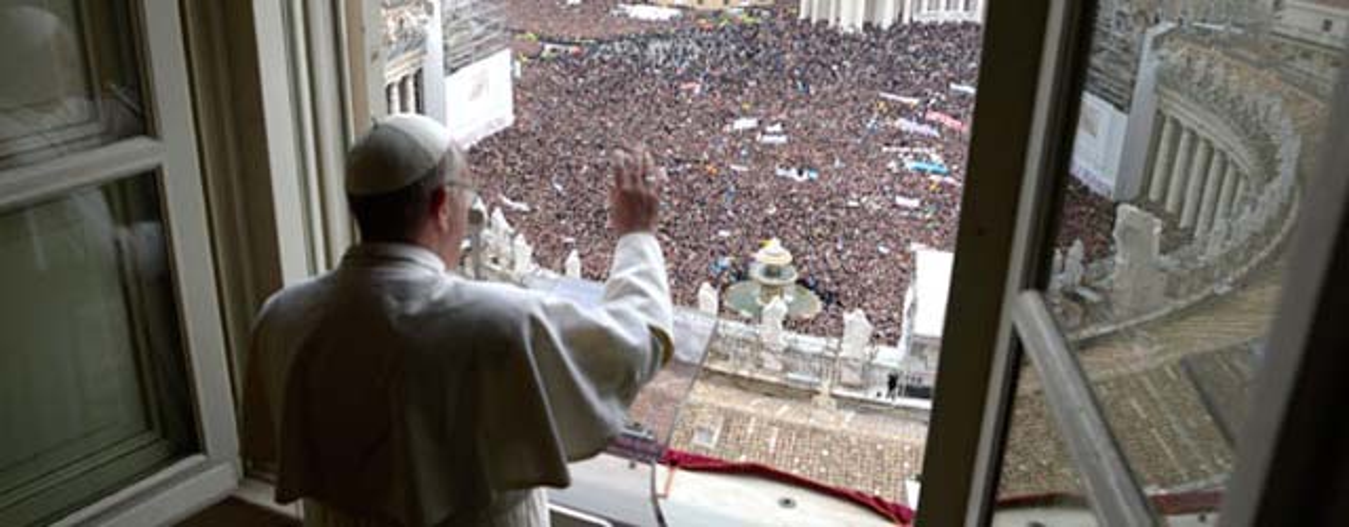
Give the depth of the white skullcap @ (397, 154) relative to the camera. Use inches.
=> About 101.7 inches.
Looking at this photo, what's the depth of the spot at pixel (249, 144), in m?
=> About 3.267 metres.
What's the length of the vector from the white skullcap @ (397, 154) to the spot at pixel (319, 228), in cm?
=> About 93.2 centimetres.
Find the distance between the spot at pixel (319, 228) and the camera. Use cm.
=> About 345.5 centimetres.
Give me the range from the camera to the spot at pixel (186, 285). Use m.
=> About 3.280 metres.
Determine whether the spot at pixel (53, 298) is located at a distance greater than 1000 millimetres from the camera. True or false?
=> True.
